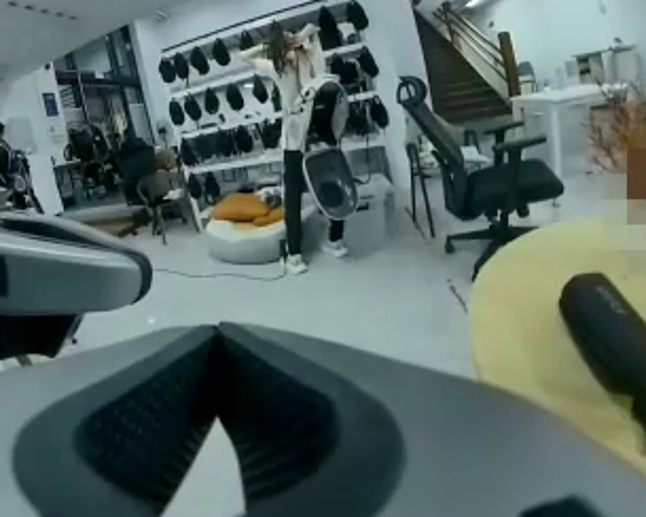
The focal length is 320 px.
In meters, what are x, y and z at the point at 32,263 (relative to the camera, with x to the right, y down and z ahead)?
(-0.115, 0.010, 0.098)

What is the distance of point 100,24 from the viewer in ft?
8.495

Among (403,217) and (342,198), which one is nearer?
(342,198)

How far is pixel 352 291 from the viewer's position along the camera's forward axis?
6.079ft

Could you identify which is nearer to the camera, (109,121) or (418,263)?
(418,263)

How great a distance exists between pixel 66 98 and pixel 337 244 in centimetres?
471.2

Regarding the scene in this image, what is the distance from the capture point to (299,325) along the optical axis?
1637 mm

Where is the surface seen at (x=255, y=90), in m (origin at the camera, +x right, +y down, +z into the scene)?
(-0.529, -1.445, 2.466)

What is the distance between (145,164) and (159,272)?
1.480 m

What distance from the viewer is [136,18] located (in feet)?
9.102

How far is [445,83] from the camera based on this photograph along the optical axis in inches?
198.46

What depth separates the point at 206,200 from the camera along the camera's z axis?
9.718 feet

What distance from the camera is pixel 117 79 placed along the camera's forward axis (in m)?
3.491

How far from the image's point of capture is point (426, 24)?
4.891 metres

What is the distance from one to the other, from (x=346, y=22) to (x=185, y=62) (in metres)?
1.525

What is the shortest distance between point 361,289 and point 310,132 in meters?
0.948

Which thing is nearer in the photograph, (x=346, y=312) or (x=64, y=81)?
(x=346, y=312)
